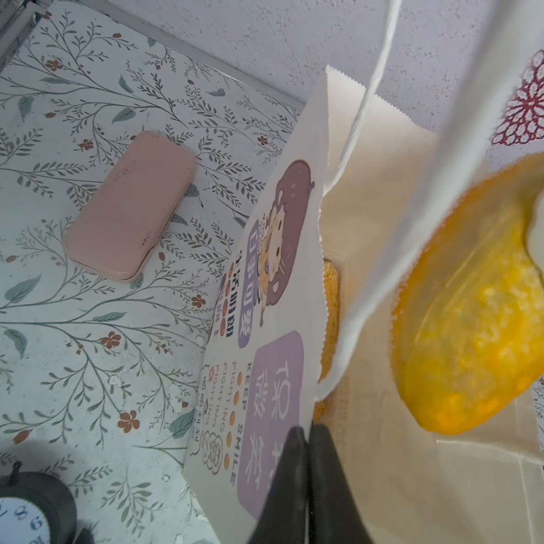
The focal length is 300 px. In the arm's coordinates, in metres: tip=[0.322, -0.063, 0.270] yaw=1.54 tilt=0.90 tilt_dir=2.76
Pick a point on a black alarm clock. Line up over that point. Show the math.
Black alarm clock: pixel (24, 508)
Where the gripper would land: (275, 434)
Offset right in the image ~ -0.128 m
Offset up in the image ~ -0.059 m
Image right, in the arm's axes = (cos(yaw), sin(yaw)) = (cos(1.54), sin(1.54)) = (0.031, 1.000)
Image up, in the arm's axes = (-sin(yaw), cos(yaw)) = (-1.000, 0.031)
Move = offset right * image right + offset up * image up = -0.128 * (0.031, 1.000) + (-0.059) * (-1.000, 0.031) = (0.055, -0.130) m
New position = tip + move = (0.322, -0.063) + (0.055, -0.130) = (0.377, -0.193) m
Distance to move = sqrt(0.055**2 + (-0.130)**2) = 0.141 m
Already lined up (within 0.02 m)? 0.141 >= 0.02, so no
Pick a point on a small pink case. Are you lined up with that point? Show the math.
Small pink case: pixel (114, 233)
Where the gripper would land: (275, 434)
Offset right in the image ~ -0.111 m
Offset up in the image ~ 0.160 m
Image right, in the arm's axes = (cos(yaw), sin(yaw)) = (cos(1.54), sin(1.54)) = (0.031, 1.000)
Image up, in the arm's axes = (-sin(yaw), cos(yaw)) = (-1.000, 0.031)
Move = offset right * image right + offset up * image up = -0.111 * (0.031, 1.000) + 0.160 * (-1.000, 0.031) = (-0.163, -0.106) m
New position = tip + move = (0.322, -0.063) + (-0.163, -0.106) = (0.159, -0.169) m
Distance to move = sqrt((-0.163)**2 + (-0.106)**2) = 0.194 m
Lined up (within 0.02 m)? 0.194 >= 0.02, so no
